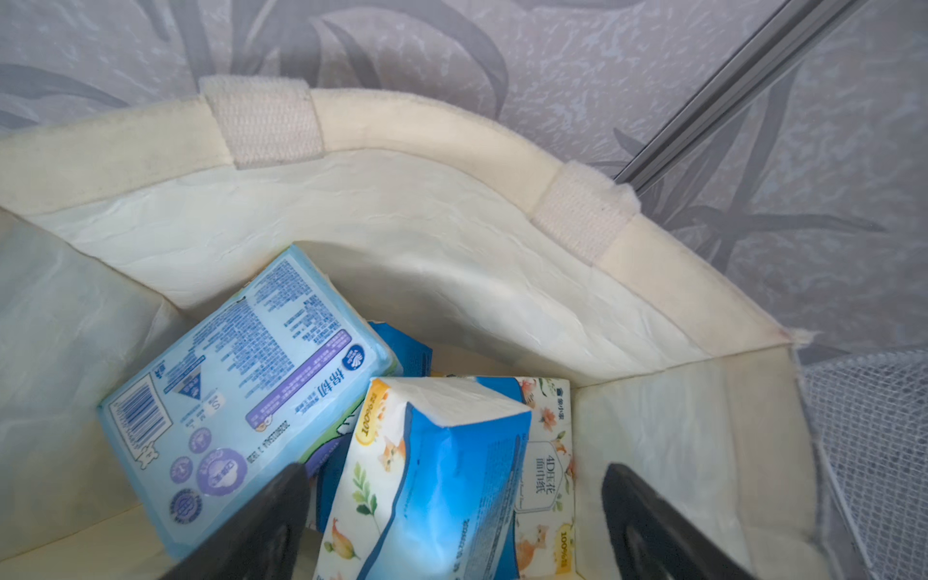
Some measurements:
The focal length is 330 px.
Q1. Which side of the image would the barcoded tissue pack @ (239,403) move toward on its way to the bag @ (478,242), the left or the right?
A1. Right

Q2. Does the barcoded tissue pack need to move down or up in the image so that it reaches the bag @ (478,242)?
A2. Up

